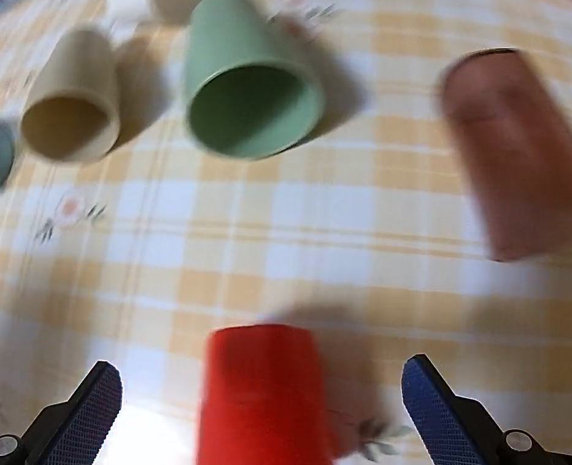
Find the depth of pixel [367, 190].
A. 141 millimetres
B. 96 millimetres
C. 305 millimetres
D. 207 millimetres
D. 207 millimetres
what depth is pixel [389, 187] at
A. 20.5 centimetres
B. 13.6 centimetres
A. 20.5 centimetres
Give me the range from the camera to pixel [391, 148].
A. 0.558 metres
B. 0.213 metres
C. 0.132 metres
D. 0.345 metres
B. 0.213 metres
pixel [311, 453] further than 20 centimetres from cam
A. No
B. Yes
A. No
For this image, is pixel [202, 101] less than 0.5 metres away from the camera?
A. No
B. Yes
B. Yes
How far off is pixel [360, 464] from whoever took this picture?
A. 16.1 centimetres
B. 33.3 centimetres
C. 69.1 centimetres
A. 16.1 centimetres
